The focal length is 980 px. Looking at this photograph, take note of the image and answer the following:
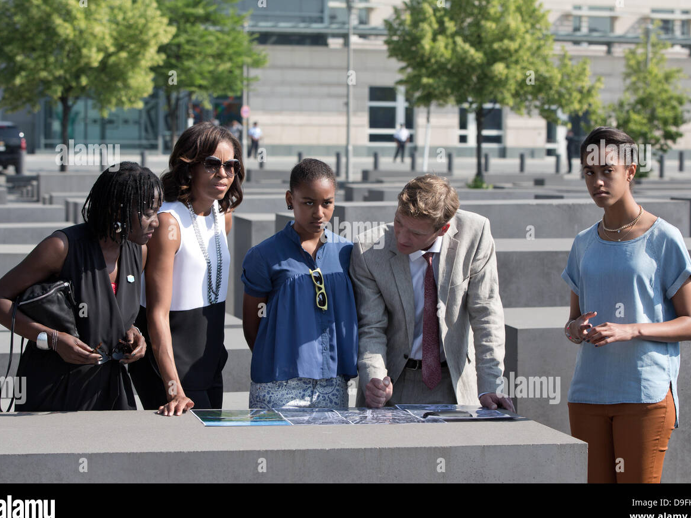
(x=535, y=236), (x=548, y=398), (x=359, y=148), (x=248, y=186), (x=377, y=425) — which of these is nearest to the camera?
(x=377, y=425)

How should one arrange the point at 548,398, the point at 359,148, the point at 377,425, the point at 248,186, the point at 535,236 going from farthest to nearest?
the point at 359,148 > the point at 248,186 > the point at 535,236 > the point at 548,398 > the point at 377,425

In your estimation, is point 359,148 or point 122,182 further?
point 359,148

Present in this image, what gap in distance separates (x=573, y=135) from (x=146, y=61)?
21.0m

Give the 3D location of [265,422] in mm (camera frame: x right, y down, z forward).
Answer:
(-289, 588, 3528)

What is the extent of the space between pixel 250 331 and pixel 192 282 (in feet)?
1.00

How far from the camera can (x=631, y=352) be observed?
3730 millimetres

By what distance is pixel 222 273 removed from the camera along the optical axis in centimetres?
402

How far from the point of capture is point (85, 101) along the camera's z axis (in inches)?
1704

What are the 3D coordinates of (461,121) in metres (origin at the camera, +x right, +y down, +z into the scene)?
(5.68, -6.74, 48.29)

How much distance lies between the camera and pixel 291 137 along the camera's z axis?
1826 inches

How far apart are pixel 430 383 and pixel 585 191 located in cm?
1629

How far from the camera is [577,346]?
5221 millimetres

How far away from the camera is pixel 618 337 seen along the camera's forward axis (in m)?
3.54

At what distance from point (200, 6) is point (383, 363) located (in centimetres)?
3303

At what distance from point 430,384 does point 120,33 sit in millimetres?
24729

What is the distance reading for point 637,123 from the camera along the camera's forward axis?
103 ft

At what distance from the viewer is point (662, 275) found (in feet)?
12.2

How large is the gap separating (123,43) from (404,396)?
24.6 m

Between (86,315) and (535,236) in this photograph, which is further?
(535,236)

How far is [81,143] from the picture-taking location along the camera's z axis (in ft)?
146

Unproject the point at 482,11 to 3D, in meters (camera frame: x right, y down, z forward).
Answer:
(3.96, -7.19, 28.49)

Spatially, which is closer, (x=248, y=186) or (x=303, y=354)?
(x=303, y=354)
